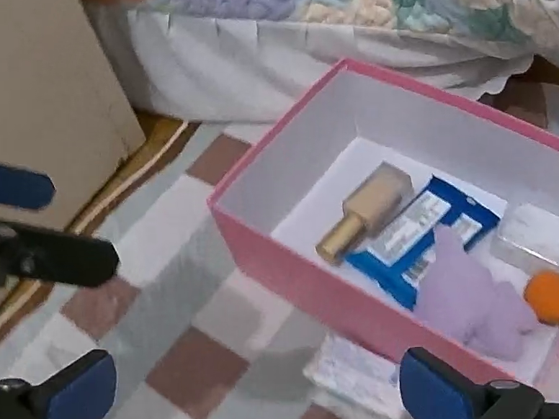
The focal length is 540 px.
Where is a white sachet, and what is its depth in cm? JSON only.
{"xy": [355, 376], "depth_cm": 40.0}
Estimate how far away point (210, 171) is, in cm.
57.9
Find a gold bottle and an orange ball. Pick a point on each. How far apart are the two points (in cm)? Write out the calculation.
Gold bottle: pixel (362, 214), depth ≈ 46.6 cm
Orange ball: pixel (547, 296), depth ≈ 38.2 cm
Gap across the image ≈ 15.5 cm
Depth gap = 46.6 - 38.2 = 8.4 cm
Straight-line distance = √(gap across the image² + depth gap²) = √(15.5² + 8.4²) = 17.6 cm
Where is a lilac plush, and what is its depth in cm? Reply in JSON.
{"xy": [470, 293], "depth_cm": 39.8}
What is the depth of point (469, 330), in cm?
38.9
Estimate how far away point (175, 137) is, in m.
0.62
